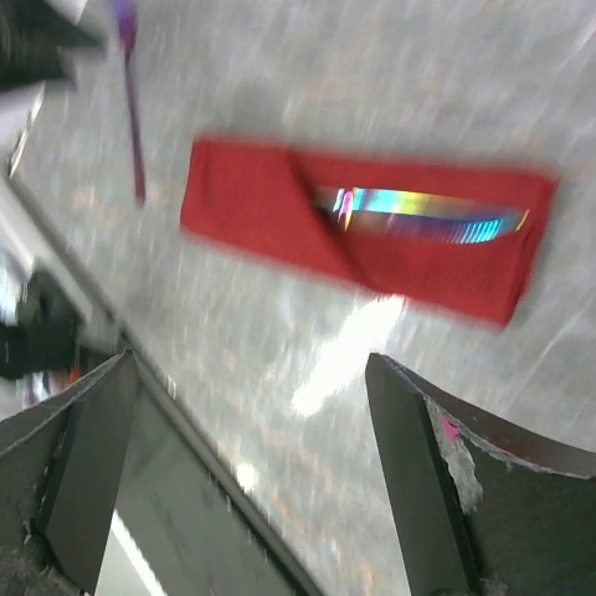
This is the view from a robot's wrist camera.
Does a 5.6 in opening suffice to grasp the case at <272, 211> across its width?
Yes.
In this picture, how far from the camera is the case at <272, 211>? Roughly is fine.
34 cm.
